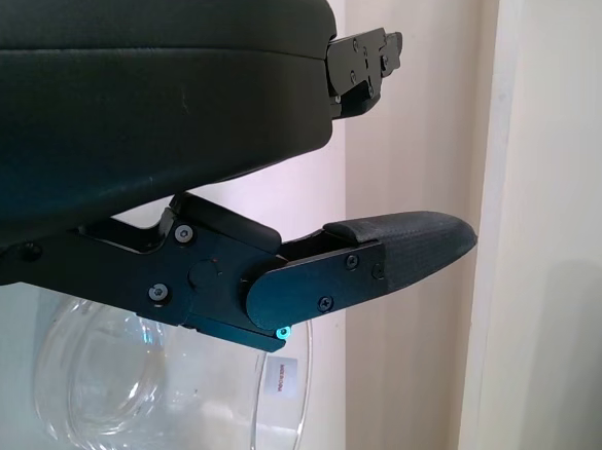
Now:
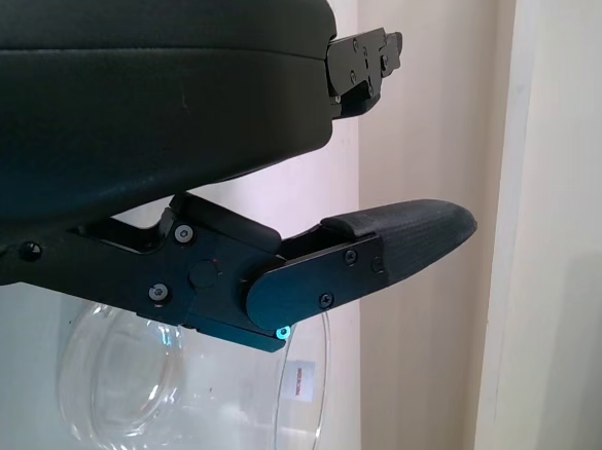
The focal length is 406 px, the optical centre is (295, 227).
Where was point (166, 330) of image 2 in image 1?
[147, 328]
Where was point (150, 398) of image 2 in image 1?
[130, 396]
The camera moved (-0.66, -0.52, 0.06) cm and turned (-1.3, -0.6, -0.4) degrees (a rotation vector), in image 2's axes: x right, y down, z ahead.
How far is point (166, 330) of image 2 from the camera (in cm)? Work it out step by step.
In image 1: (147, 328)
Lens distortion: small
With the camera's turn undone = (147, 328) rotated by (1.3, 0.6, 0.4) degrees = (152, 317)
Disparity in x = 152 - 166 = -14 px
Pixels from centre = 152 - 295 = -143 px
Depth = (focal length * move right - pixels from centre * move ahead) / disparity = (406 * (-0.66) - (-143) * 0.06) / (-14) = (-267.96 - (-8.58)) / (-14) = -259.38 / (-14) = 18.5 cm
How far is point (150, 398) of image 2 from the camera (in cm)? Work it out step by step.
In image 1: (130, 396)
Lens distortion: small
With the camera's turn undone = (130, 396) rotated by (1.3, 0.6, 0.4) degrees = (135, 383)
Disparity in x = 135 - 150 = -15 px
Pixels from centre = 135 - 295 = -160 px
Depth = (focal length * move right - pixels from centre * move ahead) / disparity = (406 * (-0.66) - (-160) * 0.06) / (-15) = (-267.96 - (-9.6)) / (-15) = -258.36 / (-15) = 17.2 cm
